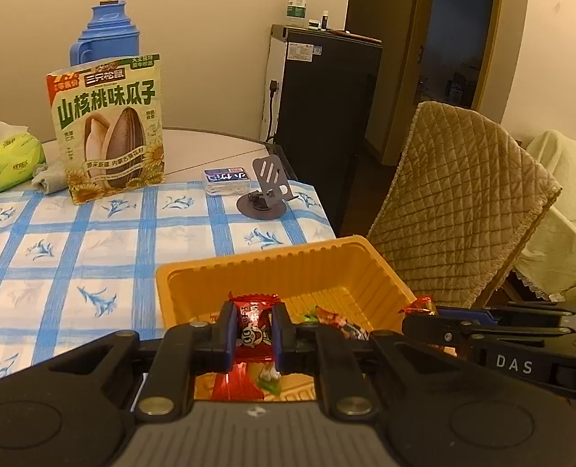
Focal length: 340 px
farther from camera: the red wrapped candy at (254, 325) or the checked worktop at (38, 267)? checked worktop
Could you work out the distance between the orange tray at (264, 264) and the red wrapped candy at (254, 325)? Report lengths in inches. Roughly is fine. 11
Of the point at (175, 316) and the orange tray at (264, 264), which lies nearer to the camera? point at (175, 316)
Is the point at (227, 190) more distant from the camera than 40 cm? yep
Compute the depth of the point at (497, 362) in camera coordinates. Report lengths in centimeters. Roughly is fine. 14
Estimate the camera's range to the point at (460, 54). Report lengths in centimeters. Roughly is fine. 297
